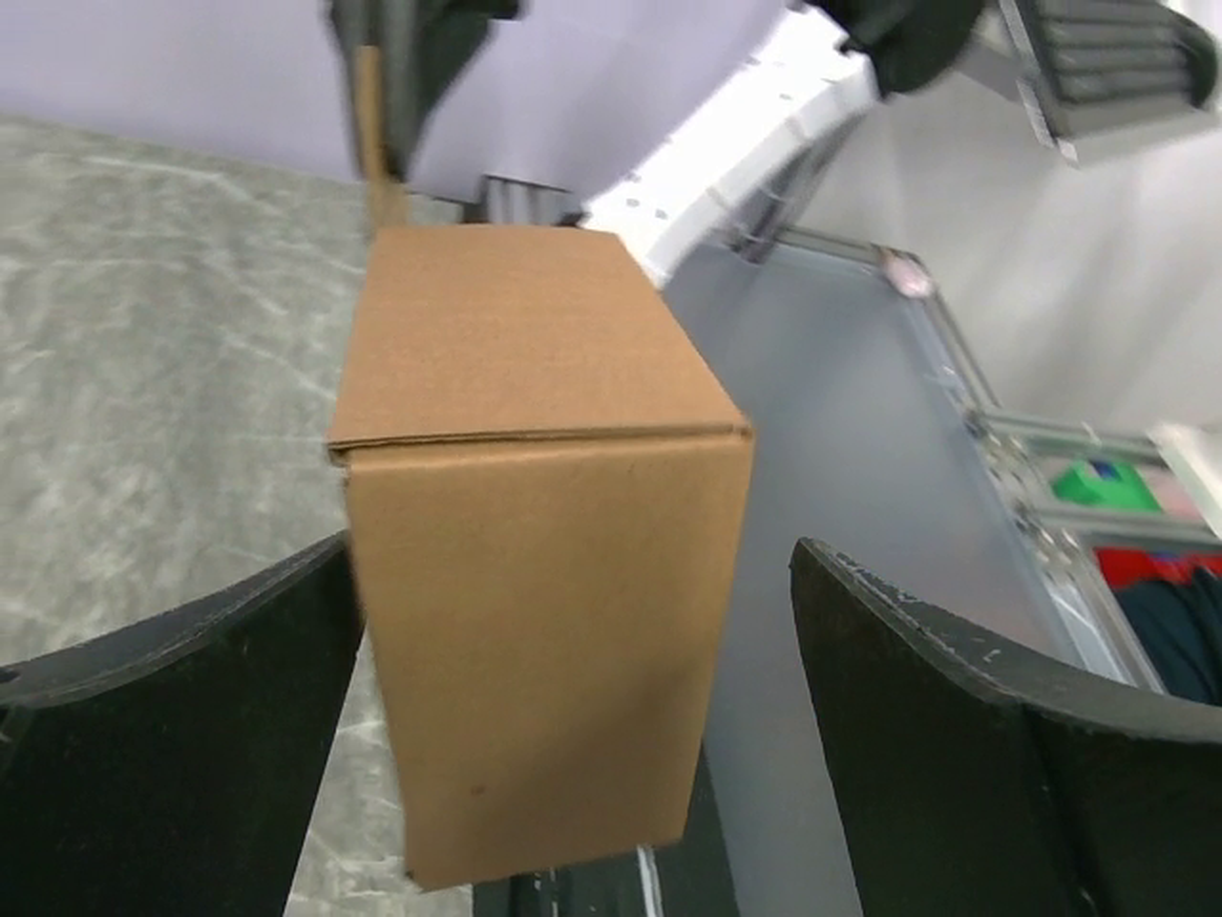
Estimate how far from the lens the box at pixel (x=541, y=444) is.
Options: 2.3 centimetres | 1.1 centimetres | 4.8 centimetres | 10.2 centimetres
10.2 centimetres
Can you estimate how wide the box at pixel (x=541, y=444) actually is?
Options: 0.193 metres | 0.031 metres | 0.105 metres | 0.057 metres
0.057 metres
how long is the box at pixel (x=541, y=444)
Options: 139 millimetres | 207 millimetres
139 millimetres
